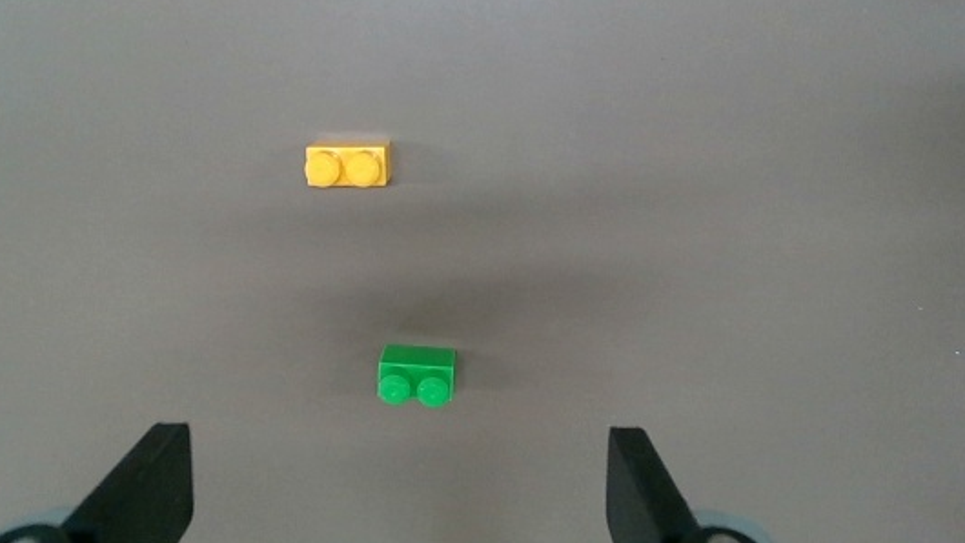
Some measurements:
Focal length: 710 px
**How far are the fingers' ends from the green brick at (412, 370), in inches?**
17.0 inches

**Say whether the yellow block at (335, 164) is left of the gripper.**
yep

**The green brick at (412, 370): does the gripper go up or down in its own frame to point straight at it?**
down

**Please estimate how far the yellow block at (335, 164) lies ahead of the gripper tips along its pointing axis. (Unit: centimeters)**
38.9 centimeters

